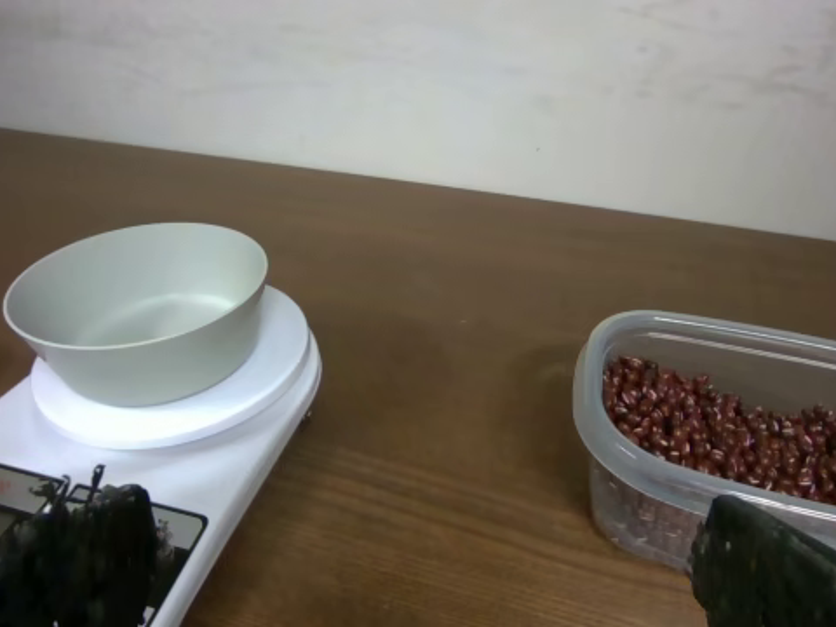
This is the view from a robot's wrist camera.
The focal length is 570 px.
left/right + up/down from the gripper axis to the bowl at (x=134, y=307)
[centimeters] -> left by 17.8 centimeters, down by 6.4 centimeters
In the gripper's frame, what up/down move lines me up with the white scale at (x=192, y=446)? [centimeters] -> down by 10.2 centimeters
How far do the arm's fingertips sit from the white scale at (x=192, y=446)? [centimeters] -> ~21.6 centimeters
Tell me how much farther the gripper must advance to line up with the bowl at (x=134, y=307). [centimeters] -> ~22.9 centimeters
